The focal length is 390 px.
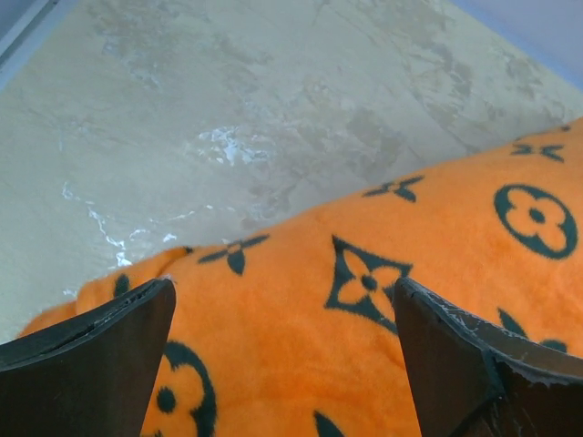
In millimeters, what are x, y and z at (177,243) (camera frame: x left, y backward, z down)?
(117, -404, 26)

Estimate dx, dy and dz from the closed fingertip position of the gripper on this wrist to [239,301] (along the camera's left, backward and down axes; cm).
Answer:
(2.8, -9.0, 2.4)

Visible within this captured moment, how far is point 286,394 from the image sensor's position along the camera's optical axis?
0.215m

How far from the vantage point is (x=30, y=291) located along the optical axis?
14.63 inches

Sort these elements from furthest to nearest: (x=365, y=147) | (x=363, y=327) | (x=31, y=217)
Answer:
(x=365, y=147) → (x=31, y=217) → (x=363, y=327)

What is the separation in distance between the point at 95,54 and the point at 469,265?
1.393 feet

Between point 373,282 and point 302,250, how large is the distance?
0.050m

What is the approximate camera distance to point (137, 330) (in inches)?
4.52

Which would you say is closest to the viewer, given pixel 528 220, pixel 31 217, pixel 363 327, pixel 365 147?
pixel 363 327

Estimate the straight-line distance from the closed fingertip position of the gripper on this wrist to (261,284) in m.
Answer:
0.097

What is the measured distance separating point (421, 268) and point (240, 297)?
11.3 cm

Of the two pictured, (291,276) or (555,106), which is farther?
(555,106)

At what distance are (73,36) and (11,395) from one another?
46.2cm

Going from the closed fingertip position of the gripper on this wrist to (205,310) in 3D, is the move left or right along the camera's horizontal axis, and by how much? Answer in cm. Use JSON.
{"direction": "left", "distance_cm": 4.9}

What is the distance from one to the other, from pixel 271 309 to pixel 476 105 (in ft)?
1.407

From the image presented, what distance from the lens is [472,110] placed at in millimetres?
506

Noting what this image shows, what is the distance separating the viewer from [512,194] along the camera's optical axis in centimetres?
27.2

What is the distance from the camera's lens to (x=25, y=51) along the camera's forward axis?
0.415m

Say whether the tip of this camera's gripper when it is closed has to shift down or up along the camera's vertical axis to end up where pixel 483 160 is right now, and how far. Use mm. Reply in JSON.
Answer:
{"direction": "up", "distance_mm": 73}

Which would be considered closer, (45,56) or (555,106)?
(45,56)

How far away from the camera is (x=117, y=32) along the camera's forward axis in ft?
1.423

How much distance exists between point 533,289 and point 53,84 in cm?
47.2

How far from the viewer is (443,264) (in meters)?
0.244

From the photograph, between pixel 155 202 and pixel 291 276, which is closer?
pixel 291 276

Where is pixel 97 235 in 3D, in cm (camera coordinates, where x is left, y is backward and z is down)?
(19.2, -39.2, 1.7)

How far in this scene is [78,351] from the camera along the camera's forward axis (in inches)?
3.36

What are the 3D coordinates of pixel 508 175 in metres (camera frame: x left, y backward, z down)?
(-0.163, -0.287, -0.032)
